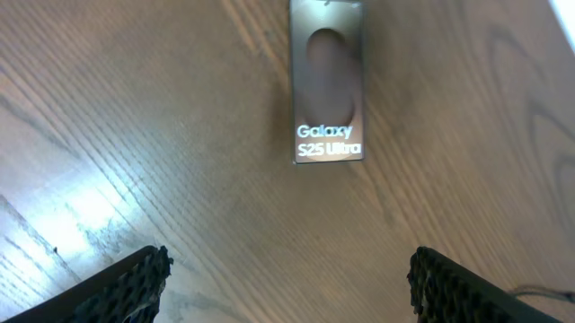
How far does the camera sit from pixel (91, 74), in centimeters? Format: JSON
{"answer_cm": 24.7}
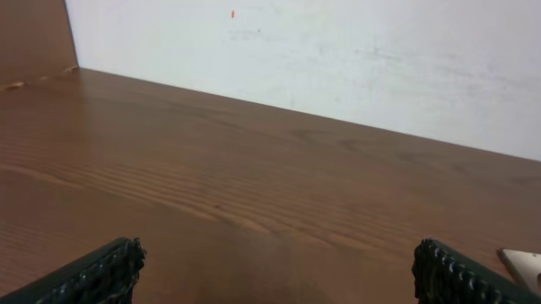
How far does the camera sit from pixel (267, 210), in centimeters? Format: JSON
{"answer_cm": 35.1}
